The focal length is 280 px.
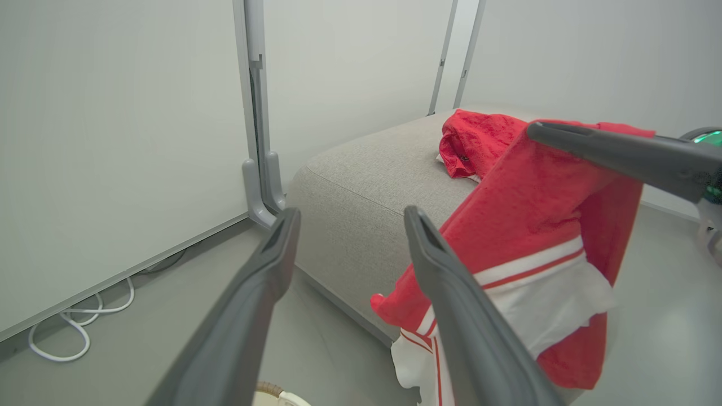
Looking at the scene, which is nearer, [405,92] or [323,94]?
[323,94]

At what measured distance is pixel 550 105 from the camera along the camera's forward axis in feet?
3.82

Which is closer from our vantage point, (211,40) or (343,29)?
(211,40)

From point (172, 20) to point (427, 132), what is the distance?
0.58 m

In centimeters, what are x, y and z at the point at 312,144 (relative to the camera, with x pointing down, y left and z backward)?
(-17.0, 16.7, -93.8)

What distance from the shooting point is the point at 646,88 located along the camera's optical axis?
944 mm

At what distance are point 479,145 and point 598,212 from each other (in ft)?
0.99

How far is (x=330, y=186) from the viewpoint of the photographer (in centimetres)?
48.9

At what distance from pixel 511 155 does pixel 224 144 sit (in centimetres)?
68.2

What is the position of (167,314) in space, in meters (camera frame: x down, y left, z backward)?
(0.270, 0.432, -0.597)

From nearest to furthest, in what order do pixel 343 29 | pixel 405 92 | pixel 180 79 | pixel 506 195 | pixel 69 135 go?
pixel 506 195 → pixel 69 135 → pixel 180 79 → pixel 343 29 → pixel 405 92

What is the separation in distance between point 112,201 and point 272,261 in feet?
2.13

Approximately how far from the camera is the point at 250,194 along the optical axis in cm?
80.3

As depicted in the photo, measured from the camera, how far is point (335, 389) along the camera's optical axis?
1.656 feet

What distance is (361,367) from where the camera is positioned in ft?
1.78

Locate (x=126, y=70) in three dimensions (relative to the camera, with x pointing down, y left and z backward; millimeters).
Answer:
(-222, 421, -475)

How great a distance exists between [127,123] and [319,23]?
0.54 m

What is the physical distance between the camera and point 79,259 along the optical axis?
0.51 meters

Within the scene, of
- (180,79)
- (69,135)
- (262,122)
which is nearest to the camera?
(69,135)

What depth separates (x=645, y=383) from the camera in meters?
0.53

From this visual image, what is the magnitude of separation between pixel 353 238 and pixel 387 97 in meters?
0.87

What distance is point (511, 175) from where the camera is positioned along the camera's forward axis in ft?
0.55

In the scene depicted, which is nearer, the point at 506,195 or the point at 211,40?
the point at 506,195
